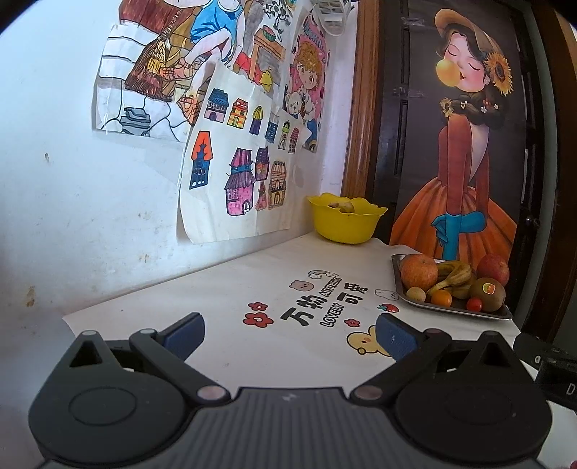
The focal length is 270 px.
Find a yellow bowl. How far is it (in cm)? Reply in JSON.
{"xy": [351, 228], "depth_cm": 66.3}
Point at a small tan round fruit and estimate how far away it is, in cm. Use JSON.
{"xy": [415, 293], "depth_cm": 35.6}
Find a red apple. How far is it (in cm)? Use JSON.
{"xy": [491, 266], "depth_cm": 37.4}
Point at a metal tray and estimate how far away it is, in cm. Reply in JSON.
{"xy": [501, 313], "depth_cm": 32.1}
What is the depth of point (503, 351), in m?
0.063
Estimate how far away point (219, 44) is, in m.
0.290
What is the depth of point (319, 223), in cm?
70.2
